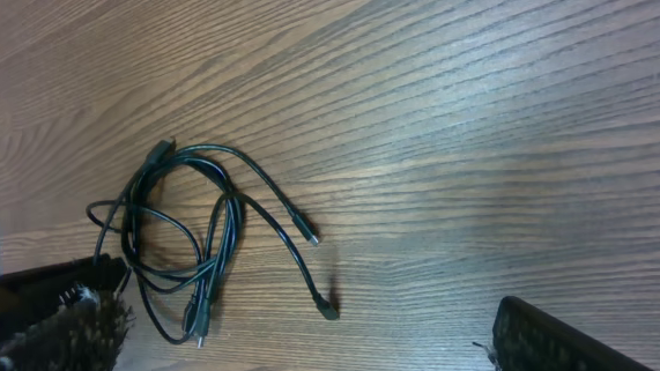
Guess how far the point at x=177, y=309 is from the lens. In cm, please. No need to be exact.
approx. 38 cm
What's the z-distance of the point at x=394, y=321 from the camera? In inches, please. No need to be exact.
approx. 12 in
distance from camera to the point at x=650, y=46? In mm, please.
approx. 212 mm
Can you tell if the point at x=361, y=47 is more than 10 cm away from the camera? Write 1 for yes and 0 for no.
1
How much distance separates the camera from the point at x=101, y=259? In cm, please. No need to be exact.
approx. 31 cm
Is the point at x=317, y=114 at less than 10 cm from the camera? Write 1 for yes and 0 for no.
0
